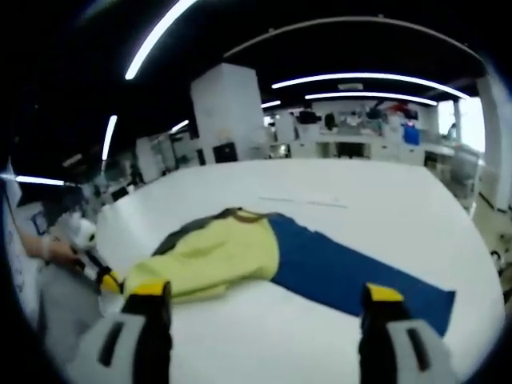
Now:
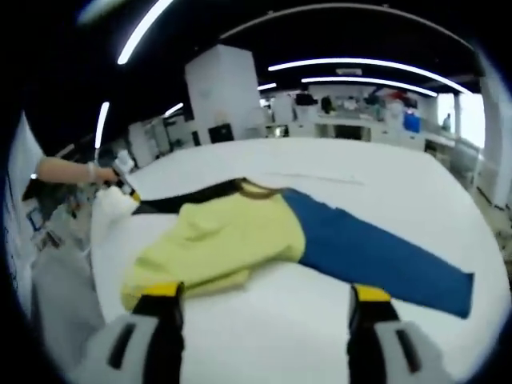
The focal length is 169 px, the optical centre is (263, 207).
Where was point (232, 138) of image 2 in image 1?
[235, 156]
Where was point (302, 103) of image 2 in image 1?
[304, 121]
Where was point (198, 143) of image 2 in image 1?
[203, 161]
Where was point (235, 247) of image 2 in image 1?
[220, 265]
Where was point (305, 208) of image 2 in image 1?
[286, 232]
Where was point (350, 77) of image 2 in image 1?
[352, 92]
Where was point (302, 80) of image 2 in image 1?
[305, 97]
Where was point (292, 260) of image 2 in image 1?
[265, 278]
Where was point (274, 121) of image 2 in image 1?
[276, 140]
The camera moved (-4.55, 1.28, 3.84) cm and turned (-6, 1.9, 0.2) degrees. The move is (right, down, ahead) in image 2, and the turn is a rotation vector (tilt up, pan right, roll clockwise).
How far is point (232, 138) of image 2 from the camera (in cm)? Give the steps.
Same point in image 1: (235, 156)
Lens distortion: too large to triangulate
Depth: about 269.1 cm
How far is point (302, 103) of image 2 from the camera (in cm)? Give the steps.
Same point in image 1: (304, 121)
Lens distortion: too large to triangulate
Depth: about 359.3 cm
